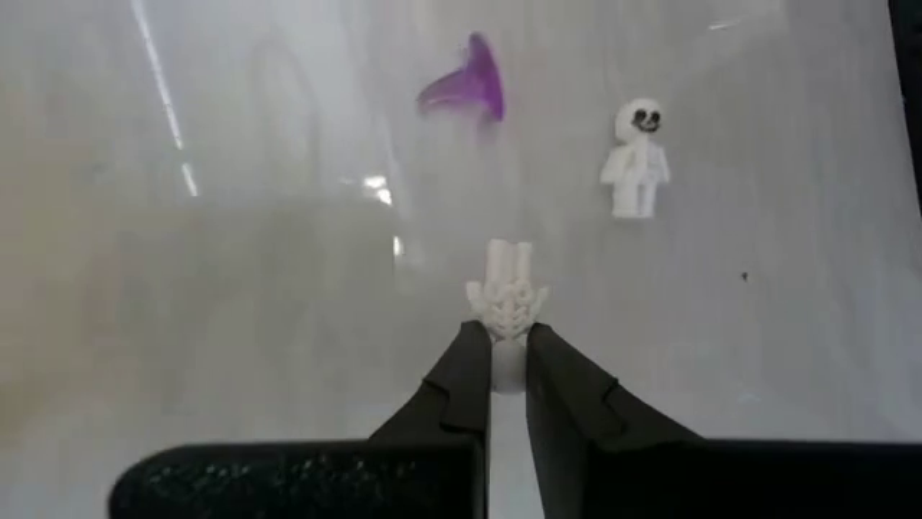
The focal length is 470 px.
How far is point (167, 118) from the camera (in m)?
0.112
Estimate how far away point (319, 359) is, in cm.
12.5
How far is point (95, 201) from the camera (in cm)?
10.9
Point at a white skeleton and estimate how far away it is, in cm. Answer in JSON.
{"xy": [636, 172], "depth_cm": 14.4}
